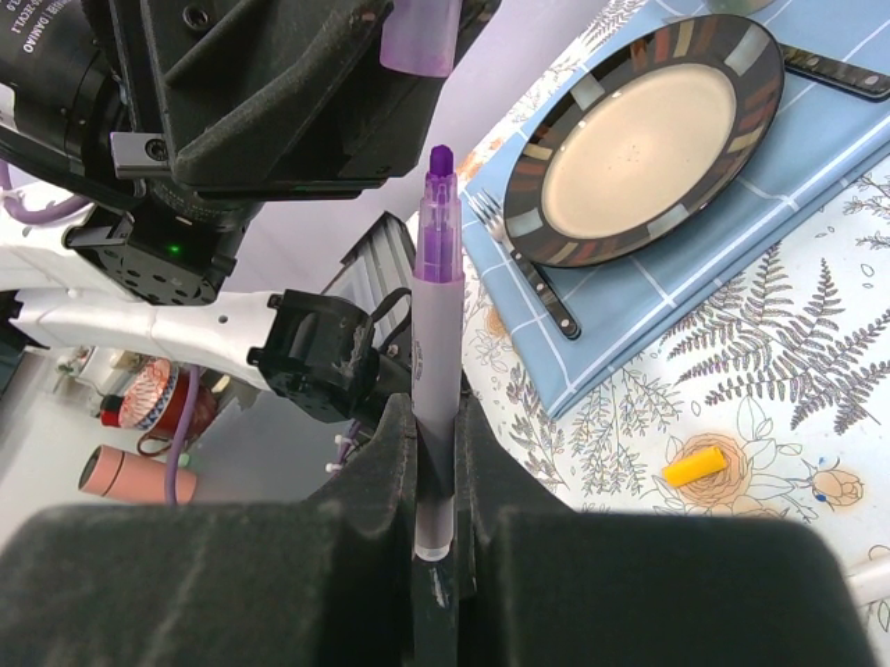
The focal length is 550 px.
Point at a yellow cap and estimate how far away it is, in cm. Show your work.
Position in the image: (705, 462)
Edge pixels: (665, 478), (722, 455)
Apparent span = √((722 - 665)² + (478 - 455)²) = 61 px
Physical span ≈ 3.1 cm
Depth = focal length × physical span / apparent span = 550 × 3.1 / 61 = 28.0 cm
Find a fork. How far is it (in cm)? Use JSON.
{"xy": [483, 204], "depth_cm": 53.6}
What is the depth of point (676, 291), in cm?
32.9
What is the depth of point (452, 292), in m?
0.111
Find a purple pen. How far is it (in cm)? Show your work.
Position in the image: (437, 292)
Edge pixels: (438, 146), (438, 559)
Apparent span = 559 - 146 = 413 px
Physical span ≈ 8.9 cm
Depth = focal length × physical span / apparent span = 550 × 8.9 / 413 = 11.9 cm
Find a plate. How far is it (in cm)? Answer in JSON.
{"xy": [662, 124], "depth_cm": 40.9}
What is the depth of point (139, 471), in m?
0.715
